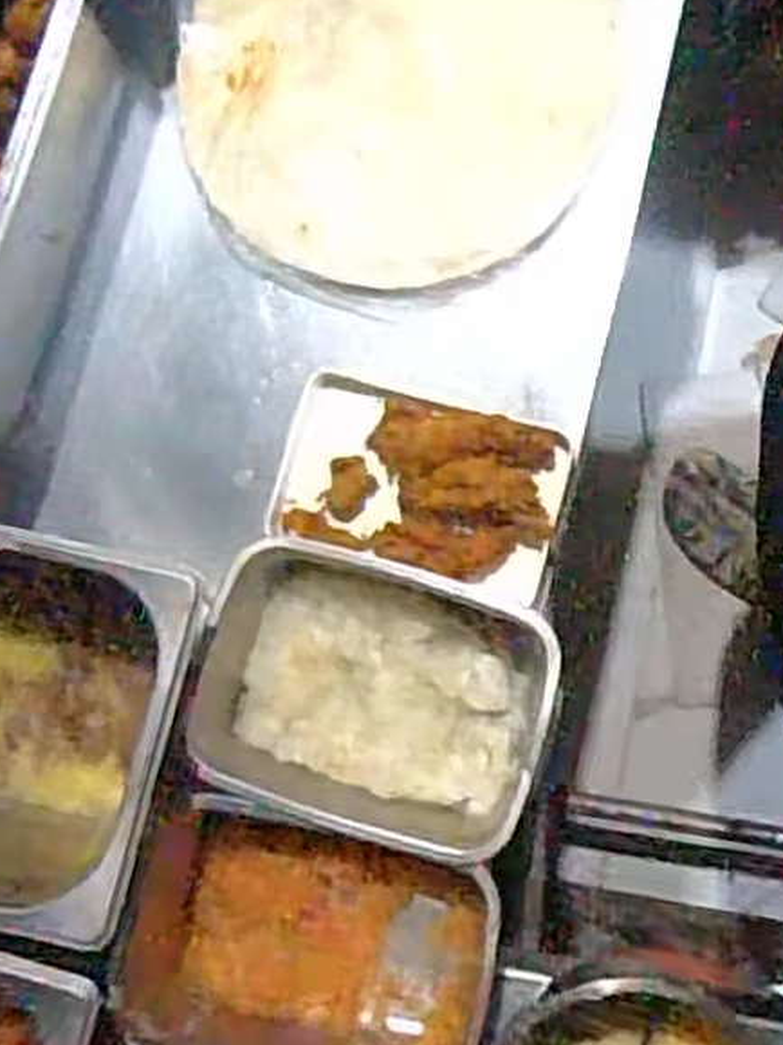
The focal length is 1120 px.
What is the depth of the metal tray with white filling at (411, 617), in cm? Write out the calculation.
Edge pixels: (207, 645), (541, 756)
Physical size ≈ 19.2 cm
Size in pixels = √((541 - 207)² + (756 - 645)²) = 352 px
Depth = focal length · physical size / size in pixels = 1120 · 19.2 / 352 = 61.1 cm
